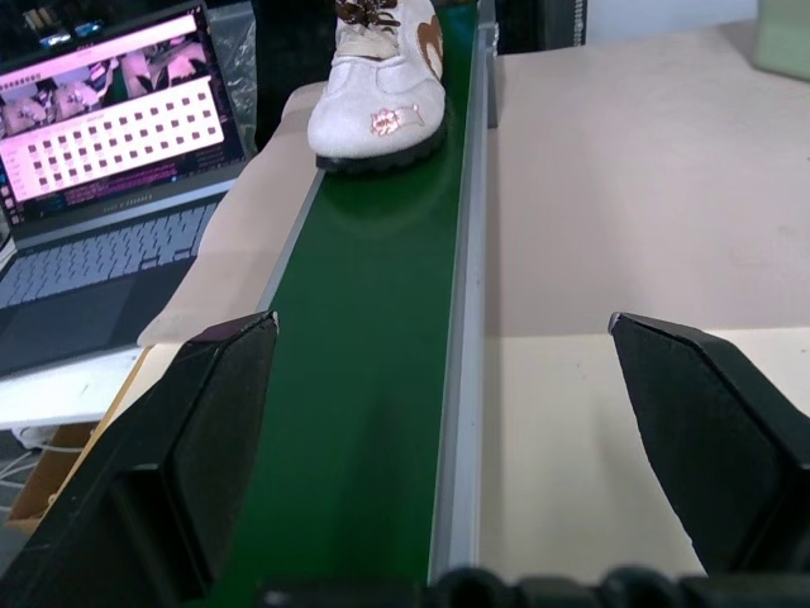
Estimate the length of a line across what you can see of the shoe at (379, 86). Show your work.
True size: about 6.7 cm
Edges: (325, 86), (442, 86)
Apparent size = 442 - 325 = 117 px
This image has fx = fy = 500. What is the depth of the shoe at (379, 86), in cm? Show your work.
Distance from the camera = focal length * true size / apparent size = 500 * 6.7 / 117 = 28.6 cm
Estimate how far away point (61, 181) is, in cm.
59.0
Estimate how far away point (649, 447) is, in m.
0.090
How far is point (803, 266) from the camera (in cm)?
25.3
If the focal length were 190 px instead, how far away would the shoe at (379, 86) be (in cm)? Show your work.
Distance from the camera = focal length * true size / apparent size = 190 * 6.7 / 117 = 10.9 cm
